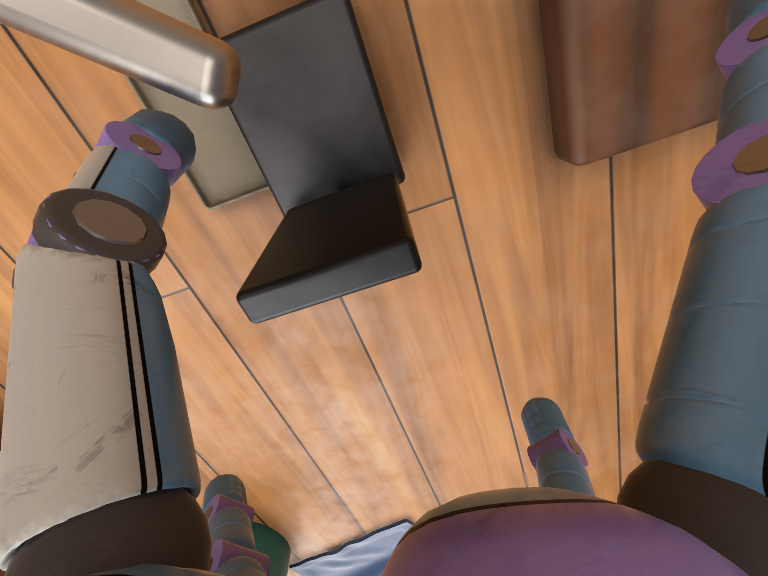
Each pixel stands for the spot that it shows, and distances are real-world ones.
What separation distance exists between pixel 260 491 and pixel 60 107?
413 mm

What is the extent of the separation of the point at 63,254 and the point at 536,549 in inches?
3.27

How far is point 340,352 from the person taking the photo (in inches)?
13.13

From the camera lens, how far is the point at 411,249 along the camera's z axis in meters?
0.13

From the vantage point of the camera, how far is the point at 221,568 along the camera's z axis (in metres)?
0.13

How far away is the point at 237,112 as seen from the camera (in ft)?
0.65

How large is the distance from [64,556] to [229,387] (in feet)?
1.10

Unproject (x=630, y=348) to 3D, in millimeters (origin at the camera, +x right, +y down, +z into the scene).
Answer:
(231, 57, 344)

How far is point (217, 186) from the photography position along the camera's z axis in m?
0.25

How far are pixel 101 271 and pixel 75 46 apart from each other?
0.231ft

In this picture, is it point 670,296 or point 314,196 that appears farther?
point 670,296

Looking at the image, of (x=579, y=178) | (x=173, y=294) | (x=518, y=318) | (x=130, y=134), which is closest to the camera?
(x=130, y=134)

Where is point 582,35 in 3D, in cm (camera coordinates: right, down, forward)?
(10.3, -13.1, 19.0)

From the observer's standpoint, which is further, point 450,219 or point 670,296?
point 670,296

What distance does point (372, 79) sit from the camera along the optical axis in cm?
19.3

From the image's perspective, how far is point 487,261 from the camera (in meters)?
0.29

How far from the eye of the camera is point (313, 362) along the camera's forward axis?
0.34m

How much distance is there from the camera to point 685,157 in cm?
25.8

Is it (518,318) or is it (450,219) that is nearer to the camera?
(450,219)

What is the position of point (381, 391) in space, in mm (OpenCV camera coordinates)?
(-2, 102, 360)

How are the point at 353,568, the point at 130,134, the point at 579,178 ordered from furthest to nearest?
1. the point at 353,568
2. the point at 579,178
3. the point at 130,134

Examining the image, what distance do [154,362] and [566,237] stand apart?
292 mm

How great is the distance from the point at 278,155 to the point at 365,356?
193 mm
